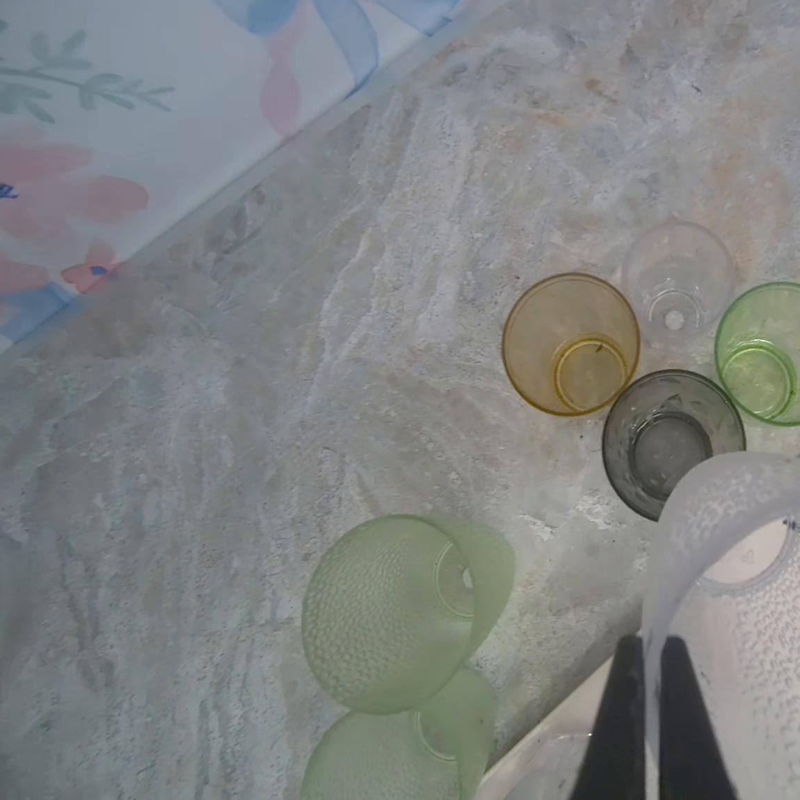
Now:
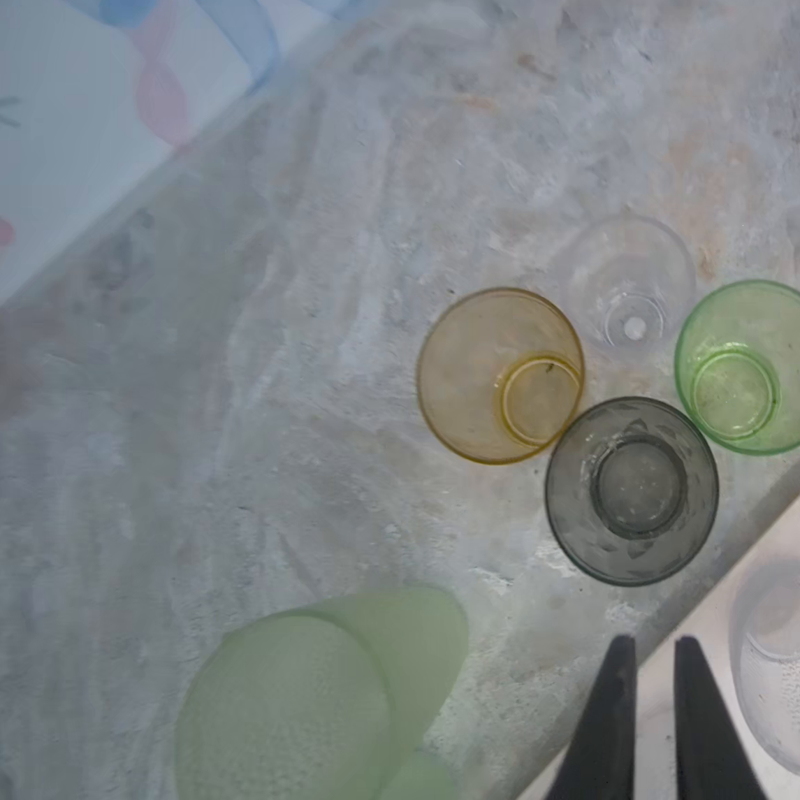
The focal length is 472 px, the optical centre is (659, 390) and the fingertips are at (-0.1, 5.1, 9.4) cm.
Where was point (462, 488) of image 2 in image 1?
[516, 445]
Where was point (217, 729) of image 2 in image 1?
[333, 605]
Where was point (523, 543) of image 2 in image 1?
[566, 497]
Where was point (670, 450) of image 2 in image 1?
[699, 426]
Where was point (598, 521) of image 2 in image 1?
[634, 481]
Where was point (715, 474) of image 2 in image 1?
[743, 442]
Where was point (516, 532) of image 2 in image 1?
[561, 487]
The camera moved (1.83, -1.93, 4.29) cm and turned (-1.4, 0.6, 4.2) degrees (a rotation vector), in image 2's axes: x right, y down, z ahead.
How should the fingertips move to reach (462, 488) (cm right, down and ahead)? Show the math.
Same point in image 1: (516, 445)
Lens distortion: small
Corrected for the turn = (516, 445) rotated by (1.4, -0.6, -4.2) degrees = (515, 444)
Disparity in x = 515 - 462 = 53 px
Pixels from centre = 515 - 659 = -144 px
Depth = (focal length * move right - pixels from centre * move ahead) / disparity = (472 * 1.83 - (-144) * 4.29) / 53 = (863.76 - (-617.76)) / 53 = 1481.52 / 53 = 28.0 cm
Right of the camera ≈ -11.7 cm
Down from the camera ≈ 5.4 cm
Offset = (right, down, depth) - fingertips = (-11.7, 5.4, 28.0) - (-0.1, 5.1, 9.4) = (-11.6, 0.3, 18.6) cm
Would closing now pinch that exact spot? no
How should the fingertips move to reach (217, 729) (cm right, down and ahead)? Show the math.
Same point in image 1: (333, 605)
Lens distortion: small
Corrected for the turn = (333, 605) rotated by (1.4, -0.6, -4.2) degrees = (346, 616)
Disparity in x = 346 - 217 = 129 px
Pixels from centre = 346 - 659 = -313 px
Depth = (focal length * move right - pixels from centre * move ahead) / disparity = (472 * 1.83 - (-313) * 4.29) / 129 = (863.76 - (-1342.77)) / 129 = 2206.53 / 129 = 17.1 cm
Right of the camera ≈ -16.1 cm
Down from the camera ≈ 11.5 cm
Offset = (right, down, depth) - fingertips = (-16.1, 11.5, 17.1) - (-0.1, 5.1, 9.4) = (-16.0, 6.4, 7.7) cm
Would closing now pinch that exact spot? no
